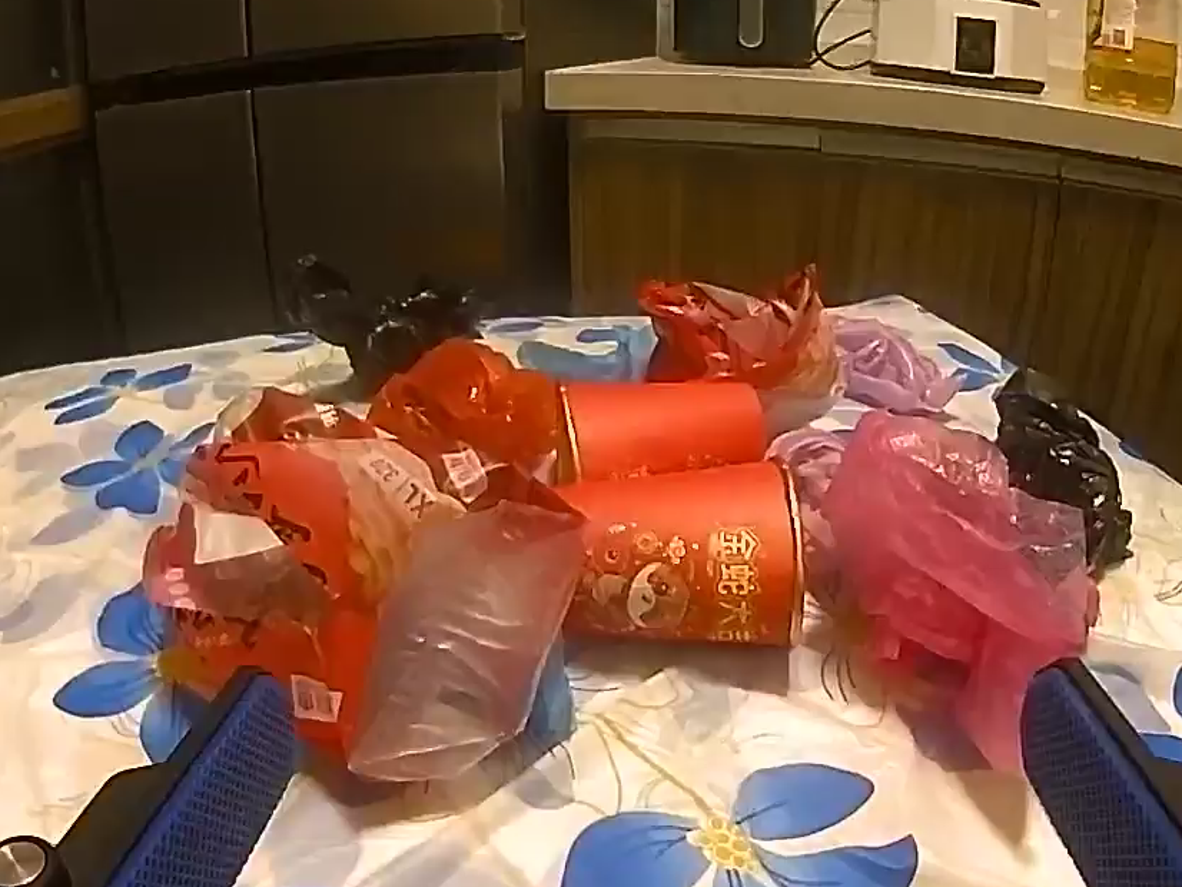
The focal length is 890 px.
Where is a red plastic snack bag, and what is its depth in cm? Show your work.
Pixel: (769, 341)
Edges: (655, 346), (832, 330)
Size in the image = √((832 − 655)² + (346 − 330)²) = 178 px
Real size ≈ 8.5 cm
Depth = focal length × real size / size in the image = 890 × 8.5 / 178 = 42.5 cm
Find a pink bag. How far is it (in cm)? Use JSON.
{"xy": [966, 580], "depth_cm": 25.6}
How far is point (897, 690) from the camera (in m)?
0.294
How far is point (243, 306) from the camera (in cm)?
114.6
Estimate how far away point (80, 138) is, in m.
1.133
